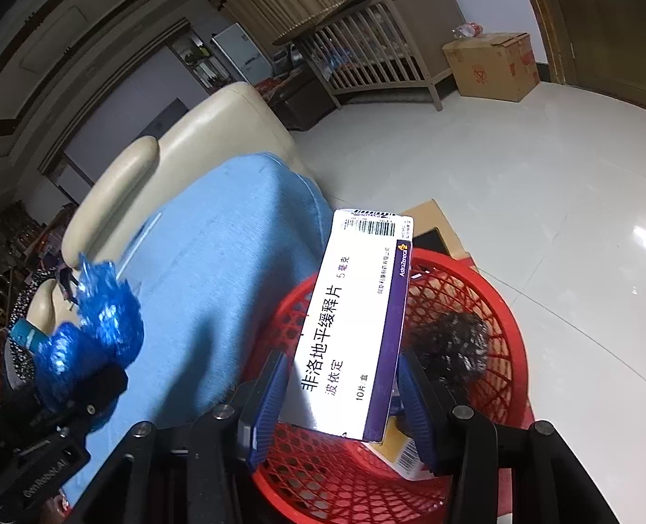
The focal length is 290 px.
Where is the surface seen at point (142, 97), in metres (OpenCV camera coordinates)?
(-2.865, -2.626, 3.280)

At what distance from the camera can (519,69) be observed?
107.5 cm

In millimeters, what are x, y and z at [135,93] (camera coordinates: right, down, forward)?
(-2971, -2698, 3180)

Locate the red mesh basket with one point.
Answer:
(507,335)

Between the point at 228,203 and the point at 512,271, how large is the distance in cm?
78.0

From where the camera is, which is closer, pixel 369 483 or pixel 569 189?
pixel 369 483

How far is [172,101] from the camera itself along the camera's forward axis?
11.670 feet

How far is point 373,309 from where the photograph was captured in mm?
125

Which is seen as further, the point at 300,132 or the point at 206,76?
the point at 206,76

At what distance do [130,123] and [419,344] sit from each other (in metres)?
4.973

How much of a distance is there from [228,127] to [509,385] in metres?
0.937

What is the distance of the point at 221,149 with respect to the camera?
0.829 metres

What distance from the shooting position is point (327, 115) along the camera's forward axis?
2505mm

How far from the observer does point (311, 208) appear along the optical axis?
1.311ft

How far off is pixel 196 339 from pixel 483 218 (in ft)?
3.191

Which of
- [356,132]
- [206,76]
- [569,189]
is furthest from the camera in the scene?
[206,76]

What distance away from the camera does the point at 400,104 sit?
6.081ft

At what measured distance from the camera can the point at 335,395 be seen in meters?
0.106
